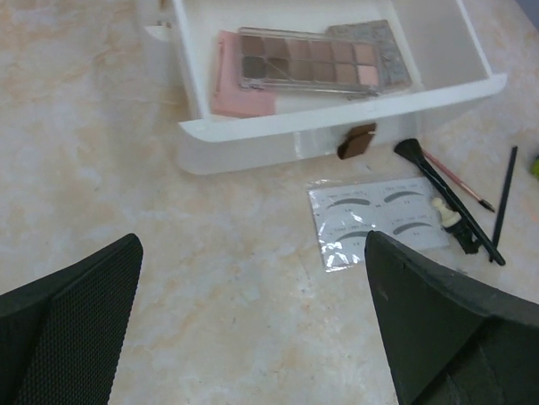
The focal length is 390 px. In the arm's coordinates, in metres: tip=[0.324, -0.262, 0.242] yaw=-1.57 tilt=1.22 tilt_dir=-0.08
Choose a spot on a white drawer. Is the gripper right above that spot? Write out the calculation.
White drawer: pixel (219, 4)
Going straight down, the gripper lands at: (202, 293)
Gap right in the image: about -0.006 m (measured in the arm's xy plane; from this camera angle, the point appears right of the landing spot)
Gap up in the image: about 0.240 m
Image right, in the arm's axes = (cos(yaw), sin(yaw)) = (cos(-1.57), sin(-1.57)) = (0.001, -1.000)
Image up, in the arm's axes = (-sin(yaw), cos(yaw)) = (1.000, 0.001)
Move = gap right * image right + gap up * image up = -0.006 * (0.001, -1.000) + 0.240 * (1.000, 0.001) = (0.240, 0.006) m
Goal = tip + move = (0.324, -0.262) + (0.240, 0.006) = (0.564, -0.256) m
Length of the move = sqrt(0.240^2 + 0.006^2) = 0.240 m
Lined up (within 0.02 m)? 0.240 >= 0.02, so no
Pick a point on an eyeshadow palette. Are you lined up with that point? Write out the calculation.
Eyeshadow palette: pixel (292, 61)
Going straight down, the gripper lands at: (202, 293)
Gap right in the image: about 0.057 m
Gap up in the image: about 0.181 m
Image right, in the arm's axes = (cos(yaw), sin(yaw)) = (cos(-1.57), sin(-1.57)) = (0.001, -1.000)
Image up, in the arm's axes = (-sin(yaw), cos(yaw)) = (1.000, 0.001)
Move = gap right * image right + gap up * image up = 0.057 * (0.001, -1.000) + 0.181 * (1.000, 0.001) = (0.181, -0.057) m
Goal = tip + move = (0.324, -0.262) + (0.181, -0.057) = (0.505, -0.319) m
Length of the move = sqrt(0.181^2 + (-0.057)^2) = 0.190 m
Lined up (within 0.02 m)? 0.190 >= 0.02, so no
